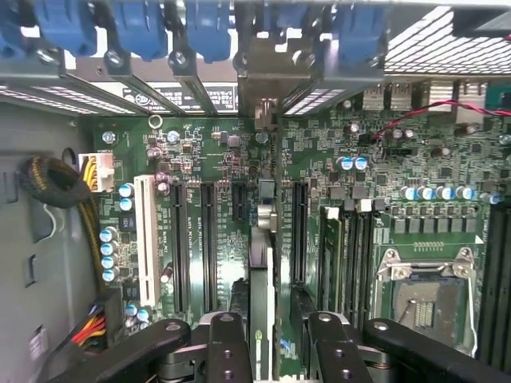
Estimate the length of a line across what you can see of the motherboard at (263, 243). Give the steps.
Actual size ≈ 27.0 cm
Edges: (101, 251), (487, 233)
Size in the image = √((487 − 101)² + (251 − 233)²) = 386 px
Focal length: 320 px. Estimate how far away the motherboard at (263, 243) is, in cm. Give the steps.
Distance from the camera = focal length × actual size / size in the image = 320 × 27.0 / 386 = 22.4 cm
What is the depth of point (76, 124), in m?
0.20
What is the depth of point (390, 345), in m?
0.09
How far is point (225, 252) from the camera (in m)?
0.22
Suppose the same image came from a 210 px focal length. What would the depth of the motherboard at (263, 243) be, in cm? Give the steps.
Distance from the camera = focal length × actual size / size in the image = 210 × 27.0 / 386 = 14.7 cm
